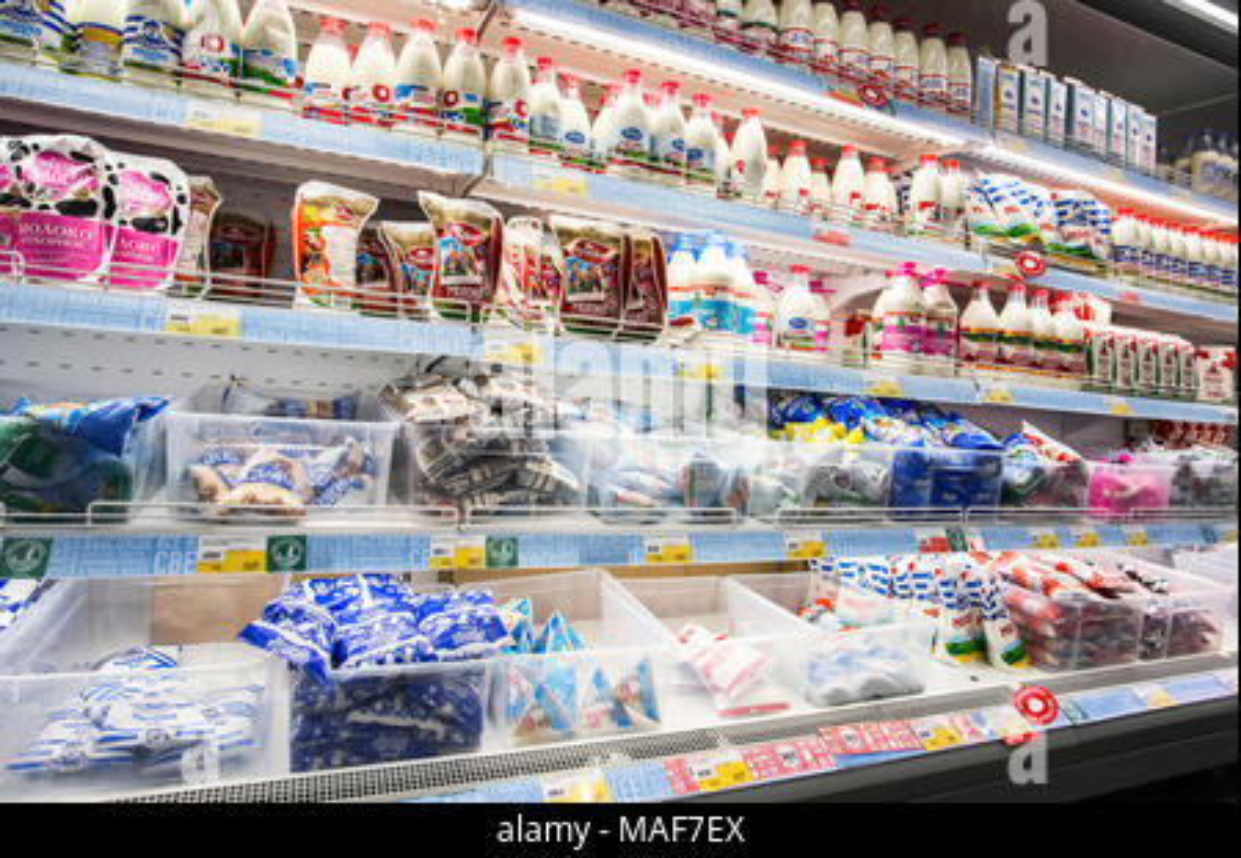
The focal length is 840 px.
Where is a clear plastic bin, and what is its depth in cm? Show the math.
Location: (277, 462)
Opposite edges: (169, 464), (390, 462)
Apparent span = sqrt((390 - 169)^2 + (464 - 462)^2) = 221 px
Real span: about 36.7 cm
Depth = focal length * real span / apparent span = 840 * 36.7 / 221 = 139.5 cm
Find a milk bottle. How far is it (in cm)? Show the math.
Location: (420, 81)
Opposite edges: (415, 131), (423, 20)
Apparent span = sqrt((423 - 415)^2 + (131 - 20)^2) = 111 px
Real span: about 22.6 cm
Depth = focal length * real span / apparent span = 840 * 22.6 / 111 = 171.0 cm
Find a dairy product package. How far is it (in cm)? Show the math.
Location: (147, 222)
Opposite edges: (142, 288), (155, 158)
Apparent span = sqrt((155 - 142)^2 + (288 - 158)^2) = 131 px
Real span: about 22.1 cm
Depth = focal length * real span / apparent span = 840 * 22.1 / 131 = 141.7 cm
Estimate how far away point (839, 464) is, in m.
1.845
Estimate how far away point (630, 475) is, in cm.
164.5
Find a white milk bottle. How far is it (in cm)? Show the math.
Location: (508, 97)
Opposite edges: (508, 150), (511, 37)
Apparent span = sqrt((511 - 508)^2 + (150 - 37)^2) = 113 px
Real span: about 23.8 cm
Depth = focal length * real span / apparent span = 840 * 23.8 / 113 = 176.9 cm
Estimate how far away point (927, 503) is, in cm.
195.5
